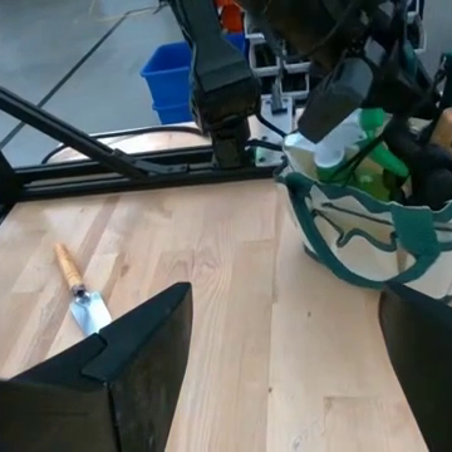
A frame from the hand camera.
Which direction, right or left as seen in the image, should the trowel be nudged to get it farther from the wooden handle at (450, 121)?
1) left
2) right
-> 1
Which direction word would guide someone correctly about where the trowel is relative to the wooden handle, right or left?
1) right
2) left
-> 2
If the gripper always grabs whichever remaining object is closest to the camera, would it grab the trowel later than the wooden handle?
1) no
2) yes
-> 2
With only the camera's flash as light, would the trowel receive more flash light than the wooden handle?
1) no
2) yes
-> 1
